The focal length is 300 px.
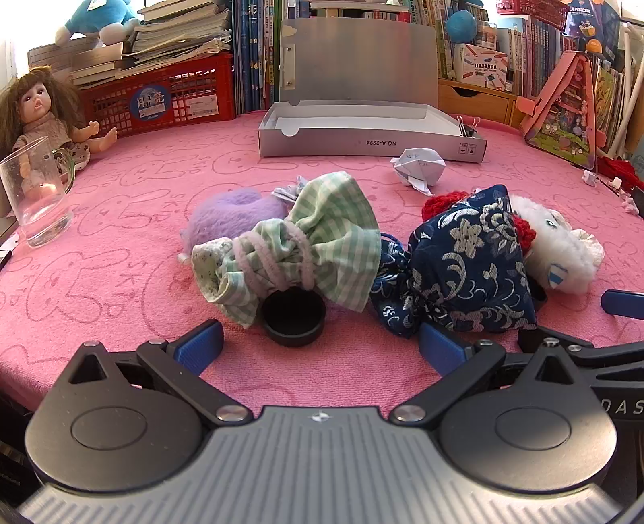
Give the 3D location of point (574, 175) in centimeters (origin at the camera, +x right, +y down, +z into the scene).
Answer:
(46.1, -14.4, 39.3)

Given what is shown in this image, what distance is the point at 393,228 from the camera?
0.770ft

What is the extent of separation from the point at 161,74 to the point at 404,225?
0.58m

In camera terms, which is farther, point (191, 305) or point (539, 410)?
point (191, 305)

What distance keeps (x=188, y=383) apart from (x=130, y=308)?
0.422 feet

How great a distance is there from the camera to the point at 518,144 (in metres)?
0.49

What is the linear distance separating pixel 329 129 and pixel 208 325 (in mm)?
278

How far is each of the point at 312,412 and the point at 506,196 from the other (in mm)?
145

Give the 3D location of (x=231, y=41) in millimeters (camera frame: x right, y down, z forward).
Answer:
(-177, -416, 465)

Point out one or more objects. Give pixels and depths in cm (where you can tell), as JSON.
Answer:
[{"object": "navy brocade pouch", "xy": [463, 262], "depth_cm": 13.9}, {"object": "green checked pouch", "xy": [297, 258], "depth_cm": 14.9}, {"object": "clear glass mug", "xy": [36, 198]}, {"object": "bench", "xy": [120, 226], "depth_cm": 23.9}, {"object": "black round lid", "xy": [293, 321], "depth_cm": 15.4}, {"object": "doll", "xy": [44, 121]}]

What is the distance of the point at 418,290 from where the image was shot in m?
0.15

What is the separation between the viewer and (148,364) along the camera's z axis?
0.08m

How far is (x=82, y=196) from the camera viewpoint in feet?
0.98

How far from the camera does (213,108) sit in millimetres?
534

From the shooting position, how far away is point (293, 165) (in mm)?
334

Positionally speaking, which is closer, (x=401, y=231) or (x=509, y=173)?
(x=401, y=231)

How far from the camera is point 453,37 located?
494 millimetres

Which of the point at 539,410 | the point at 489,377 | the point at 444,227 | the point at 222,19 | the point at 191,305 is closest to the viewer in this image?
the point at 539,410
